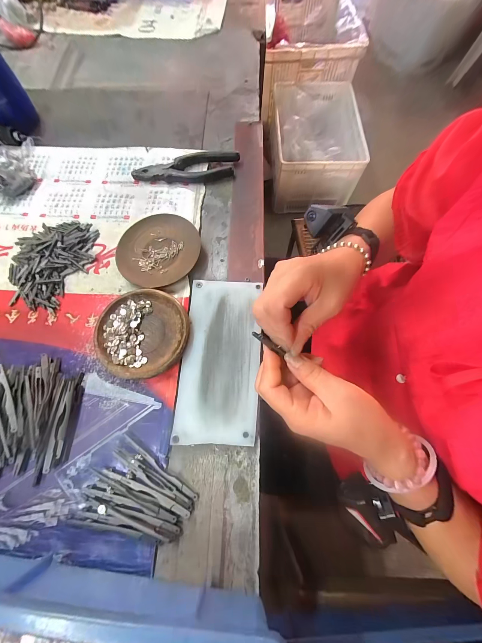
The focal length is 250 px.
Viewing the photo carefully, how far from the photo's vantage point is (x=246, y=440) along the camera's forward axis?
10.59 inches

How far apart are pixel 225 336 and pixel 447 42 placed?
249.1 cm

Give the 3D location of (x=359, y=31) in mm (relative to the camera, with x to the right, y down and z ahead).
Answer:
(527, -1289, 1101)

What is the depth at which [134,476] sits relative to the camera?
0.26 metres

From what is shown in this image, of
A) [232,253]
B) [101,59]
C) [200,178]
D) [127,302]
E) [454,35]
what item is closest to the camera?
[127,302]

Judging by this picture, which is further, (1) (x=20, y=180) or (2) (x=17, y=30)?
(2) (x=17, y=30)

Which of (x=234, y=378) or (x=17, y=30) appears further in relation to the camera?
(x=17, y=30)

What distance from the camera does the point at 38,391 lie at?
0.919 feet

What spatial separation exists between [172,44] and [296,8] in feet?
4.97

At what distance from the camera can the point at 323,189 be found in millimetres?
1059

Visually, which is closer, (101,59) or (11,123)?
(11,123)

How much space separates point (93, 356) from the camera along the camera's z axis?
311 millimetres

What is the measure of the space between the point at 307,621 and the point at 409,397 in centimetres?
31.6

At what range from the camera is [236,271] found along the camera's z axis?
0.35 m

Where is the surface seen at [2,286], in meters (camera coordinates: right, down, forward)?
(-0.336, -0.049, 0.348)

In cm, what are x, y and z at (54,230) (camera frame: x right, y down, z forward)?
(-27.8, -13.7, 37.1)

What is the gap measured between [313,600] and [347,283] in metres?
0.46

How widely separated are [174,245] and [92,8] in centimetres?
73.9

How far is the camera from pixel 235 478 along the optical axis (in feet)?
0.87

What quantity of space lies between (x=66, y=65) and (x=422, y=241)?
77.4cm

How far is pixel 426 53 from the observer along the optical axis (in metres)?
1.52

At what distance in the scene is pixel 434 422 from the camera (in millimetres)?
237

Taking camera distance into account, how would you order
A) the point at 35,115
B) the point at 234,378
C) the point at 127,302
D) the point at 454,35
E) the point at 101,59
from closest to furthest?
1. the point at 234,378
2. the point at 127,302
3. the point at 35,115
4. the point at 101,59
5. the point at 454,35
